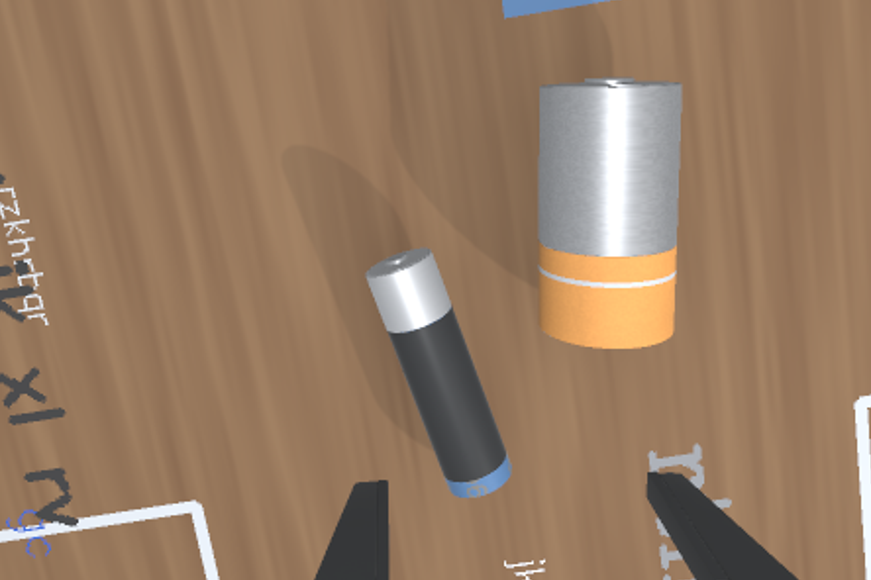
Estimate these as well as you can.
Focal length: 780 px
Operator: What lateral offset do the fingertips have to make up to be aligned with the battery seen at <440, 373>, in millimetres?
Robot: Looks like 11 millimetres to the left.
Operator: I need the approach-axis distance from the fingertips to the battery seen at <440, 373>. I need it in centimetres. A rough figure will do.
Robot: The battery seen at <440, 373> is 5 centimetres ahead.
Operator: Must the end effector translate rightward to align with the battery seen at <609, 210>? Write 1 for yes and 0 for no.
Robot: 1
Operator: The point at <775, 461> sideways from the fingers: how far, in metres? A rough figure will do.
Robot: Probably 0.09 metres to the right.
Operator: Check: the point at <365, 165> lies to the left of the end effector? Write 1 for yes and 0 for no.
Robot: 1
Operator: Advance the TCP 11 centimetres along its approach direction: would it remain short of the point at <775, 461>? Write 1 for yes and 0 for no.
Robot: 0
